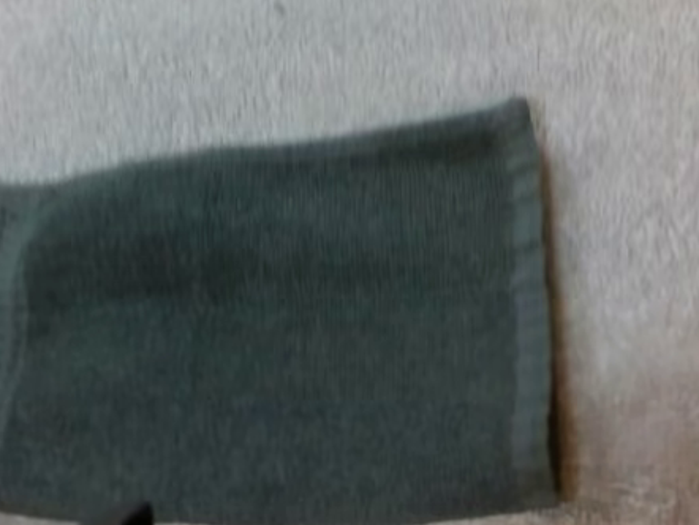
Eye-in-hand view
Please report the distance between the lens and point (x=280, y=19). Around 15.3 inches.
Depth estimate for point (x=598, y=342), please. Estimated at 12.8 inches.
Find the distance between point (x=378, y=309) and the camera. 12.9 inches.
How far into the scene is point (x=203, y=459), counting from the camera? Its depth is about 13.1 inches.
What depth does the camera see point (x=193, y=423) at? Looks like 13.3 inches.
